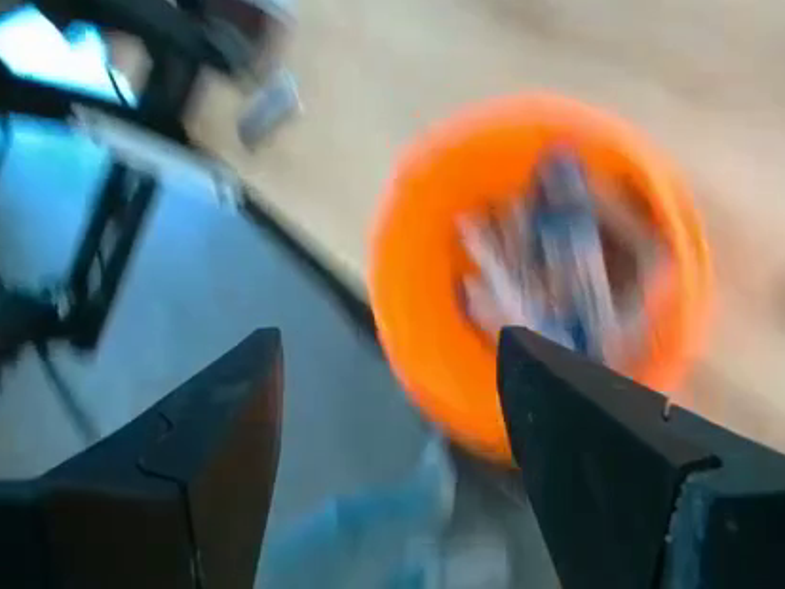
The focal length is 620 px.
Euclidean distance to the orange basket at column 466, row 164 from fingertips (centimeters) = 22.5
